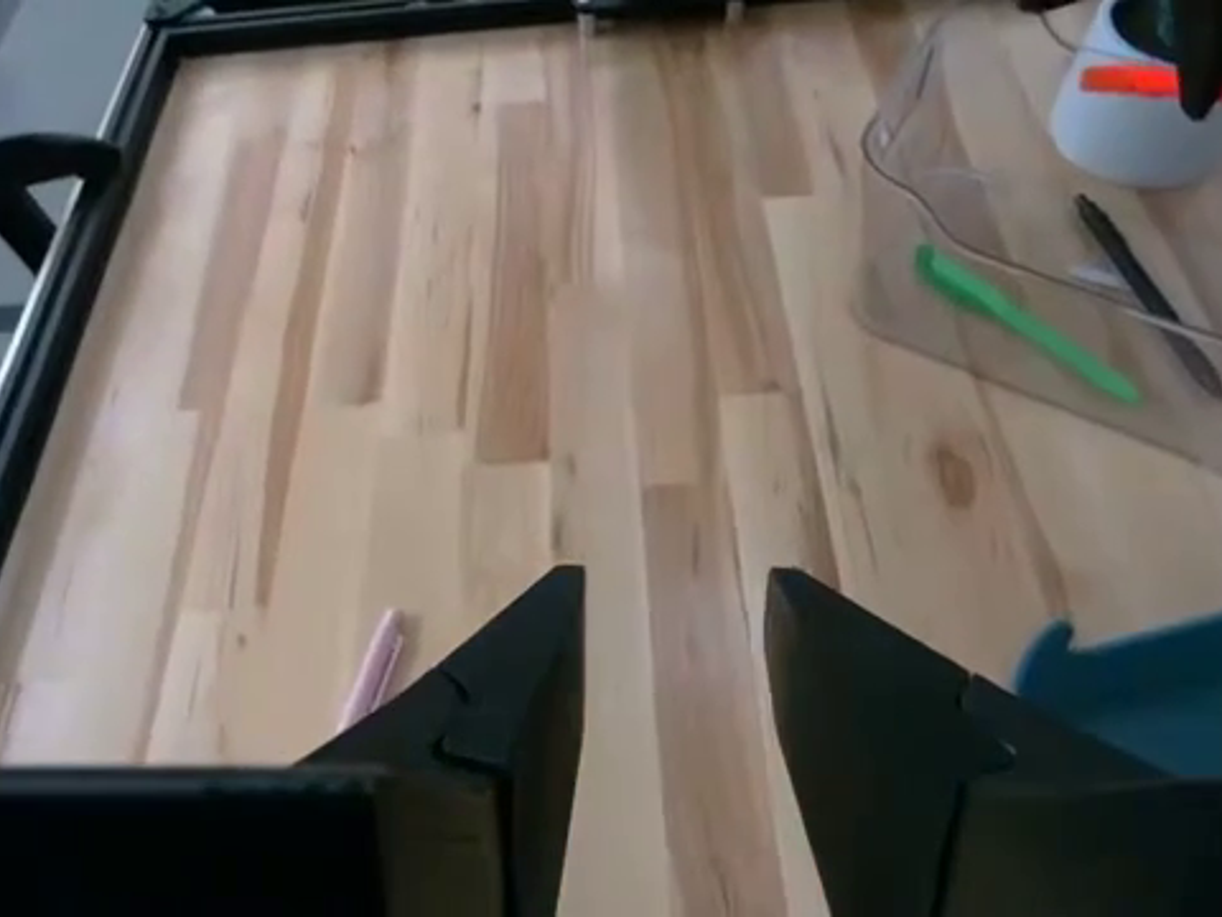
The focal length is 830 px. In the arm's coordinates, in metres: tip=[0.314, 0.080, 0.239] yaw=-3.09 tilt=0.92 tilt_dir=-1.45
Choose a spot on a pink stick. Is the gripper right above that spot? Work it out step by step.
Pink stick: pixel (375, 668)
Where the gripper would land: (698, 856)
Gap right in the image ≈ -0.138 m
Gap up in the image ≈ 0.077 m
Image right, in the arm's axes = (cos(yaw), sin(yaw)) = (cos(-3.09), sin(-3.09)) = (-0.999, -0.052)
Image up, in the arm's axes = (-sin(yaw), cos(yaw)) = (0.052, -0.999)
Move = gap right × image right + gap up × image up = -0.138 × (-0.999, -0.052) + 0.077 × (0.052, -0.999) = (0.142, -0.070) m
New position = tip + move = (0.314, 0.080) + (0.142, -0.070) = (0.456, 0.010) m
Length of the move = √(0.142² + (-0.070)²) = 0.158 m
Lined up (within 0.02 m)? 0.158 ≥ 0.02, so no
